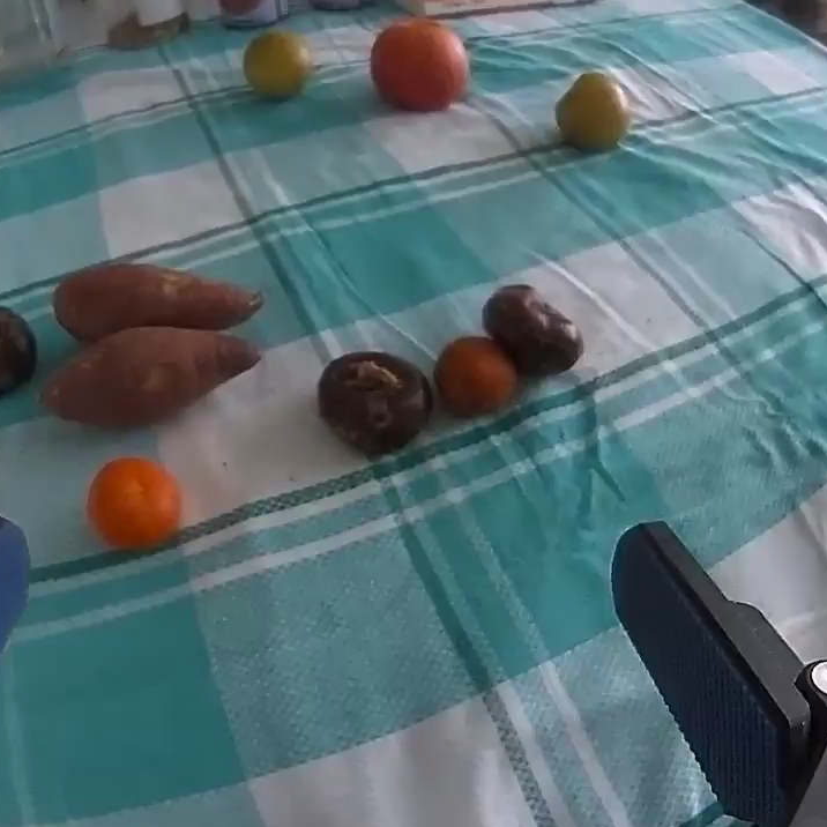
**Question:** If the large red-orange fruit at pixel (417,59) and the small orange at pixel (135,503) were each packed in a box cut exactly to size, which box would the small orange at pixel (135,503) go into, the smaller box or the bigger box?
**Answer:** The smaller box.

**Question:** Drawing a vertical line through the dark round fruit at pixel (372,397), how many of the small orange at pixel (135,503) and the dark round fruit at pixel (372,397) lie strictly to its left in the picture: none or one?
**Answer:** One.

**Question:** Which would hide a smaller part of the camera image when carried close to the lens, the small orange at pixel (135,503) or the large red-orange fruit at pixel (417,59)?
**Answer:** The small orange.

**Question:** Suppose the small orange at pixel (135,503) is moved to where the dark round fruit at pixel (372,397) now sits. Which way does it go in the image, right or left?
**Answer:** Right.

